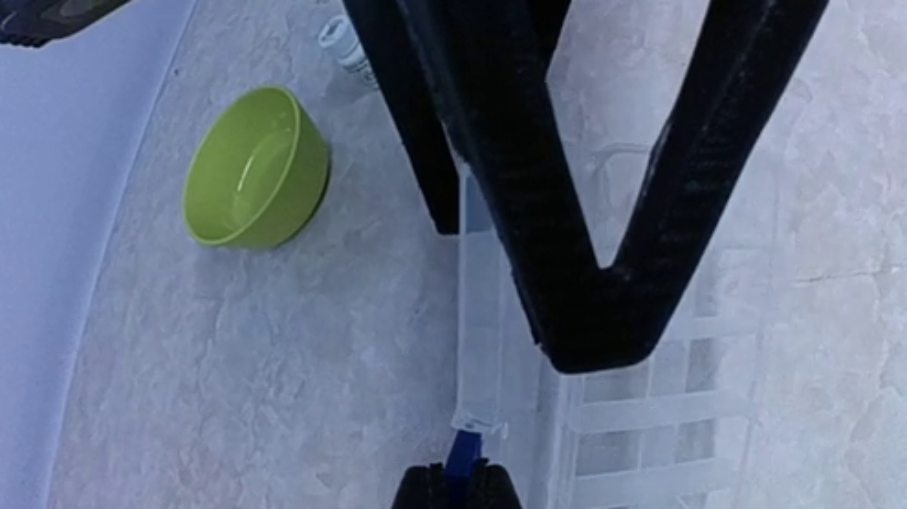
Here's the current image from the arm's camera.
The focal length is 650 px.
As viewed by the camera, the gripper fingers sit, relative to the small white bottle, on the right.
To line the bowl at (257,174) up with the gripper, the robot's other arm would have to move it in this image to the right.
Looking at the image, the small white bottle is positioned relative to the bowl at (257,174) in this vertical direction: up.
